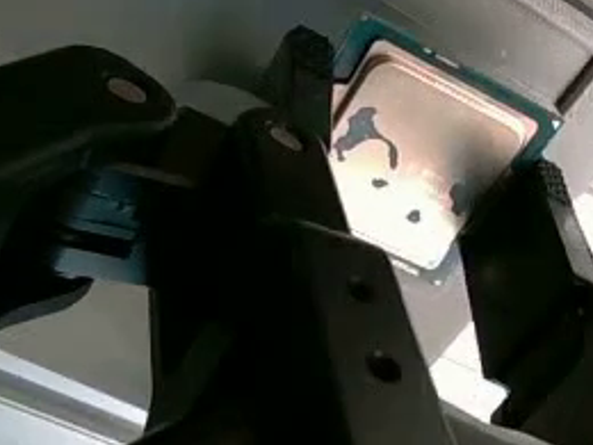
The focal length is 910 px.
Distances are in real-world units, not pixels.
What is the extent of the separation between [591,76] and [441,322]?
0.229ft

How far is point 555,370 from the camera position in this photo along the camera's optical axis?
120 millimetres

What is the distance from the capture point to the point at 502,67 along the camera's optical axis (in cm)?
16.2

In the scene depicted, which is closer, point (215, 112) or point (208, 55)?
point (215, 112)

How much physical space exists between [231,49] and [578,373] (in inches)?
3.64

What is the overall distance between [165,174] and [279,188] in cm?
1.5

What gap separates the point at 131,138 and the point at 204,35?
0.071 m

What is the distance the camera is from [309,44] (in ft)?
0.461

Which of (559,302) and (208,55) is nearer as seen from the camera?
(559,302)

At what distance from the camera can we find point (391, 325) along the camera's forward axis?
0.086 meters

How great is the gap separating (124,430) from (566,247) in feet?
0.468

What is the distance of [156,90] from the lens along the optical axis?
11.3 centimetres

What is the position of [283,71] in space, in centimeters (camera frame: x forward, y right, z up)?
(13.6, -0.2, 2.3)

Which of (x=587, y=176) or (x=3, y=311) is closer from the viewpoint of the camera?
(x=3, y=311)

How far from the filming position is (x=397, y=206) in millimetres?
151

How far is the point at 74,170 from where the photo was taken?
10.0 centimetres

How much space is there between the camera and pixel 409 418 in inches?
2.98

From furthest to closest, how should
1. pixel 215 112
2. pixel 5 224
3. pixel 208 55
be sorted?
1. pixel 208 55
2. pixel 215 112
3. pixel 5 224

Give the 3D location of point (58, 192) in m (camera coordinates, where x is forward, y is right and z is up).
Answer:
(0.103, -0.026, 0.003)

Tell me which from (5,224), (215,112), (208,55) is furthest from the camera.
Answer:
(208,55)

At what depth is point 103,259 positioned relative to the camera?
0.108 meters

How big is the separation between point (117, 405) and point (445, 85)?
0.132 m

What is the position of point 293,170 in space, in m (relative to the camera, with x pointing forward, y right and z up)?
(0.106, 0.000, 0.006)
